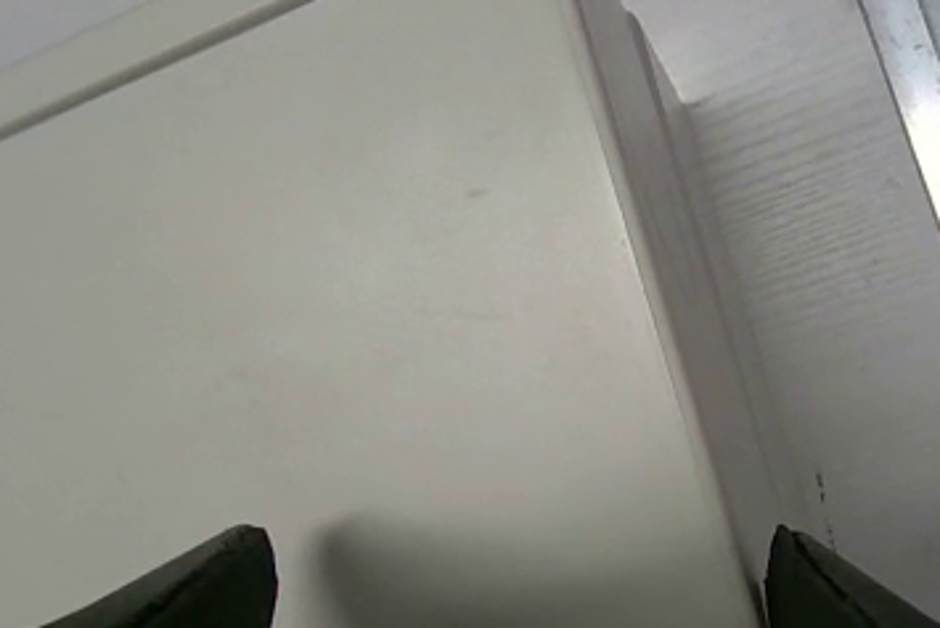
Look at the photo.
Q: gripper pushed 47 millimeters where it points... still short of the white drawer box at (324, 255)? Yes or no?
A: No.
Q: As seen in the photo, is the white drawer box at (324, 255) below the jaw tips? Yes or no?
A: No.
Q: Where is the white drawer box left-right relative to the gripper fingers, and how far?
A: About 29 millimeters left, I think.
